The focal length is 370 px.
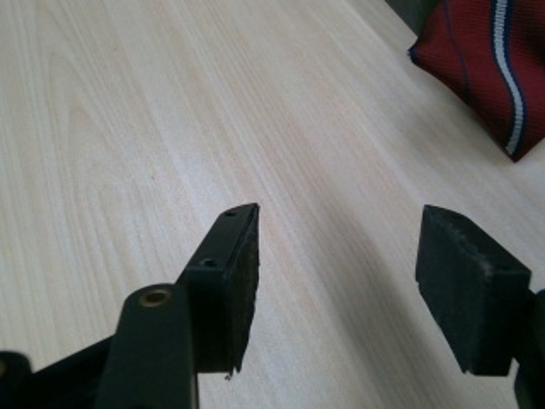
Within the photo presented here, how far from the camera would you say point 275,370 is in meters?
0.137

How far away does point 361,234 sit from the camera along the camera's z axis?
143 mm

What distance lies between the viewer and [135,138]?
0.597 feet

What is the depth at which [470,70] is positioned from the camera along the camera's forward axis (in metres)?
0.117

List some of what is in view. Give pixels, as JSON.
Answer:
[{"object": "striped tie", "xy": [530, 58]}]

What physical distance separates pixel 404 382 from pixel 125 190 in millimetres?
142

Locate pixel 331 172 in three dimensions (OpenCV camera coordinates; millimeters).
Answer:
(25, -13, 153)

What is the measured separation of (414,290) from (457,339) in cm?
5.7

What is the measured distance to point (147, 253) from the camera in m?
0.164

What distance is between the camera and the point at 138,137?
18.2 cm

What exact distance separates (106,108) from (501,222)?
0.187m

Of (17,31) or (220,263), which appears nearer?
(220,263)

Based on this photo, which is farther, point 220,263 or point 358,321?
point 358,321

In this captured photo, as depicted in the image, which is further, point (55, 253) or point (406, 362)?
point (55, 253)

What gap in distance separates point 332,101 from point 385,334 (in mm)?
99

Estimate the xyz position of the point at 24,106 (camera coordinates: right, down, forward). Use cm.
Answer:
(-13.1, -5.2, 20.7)

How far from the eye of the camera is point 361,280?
0.138m

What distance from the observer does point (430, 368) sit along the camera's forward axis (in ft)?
0.406
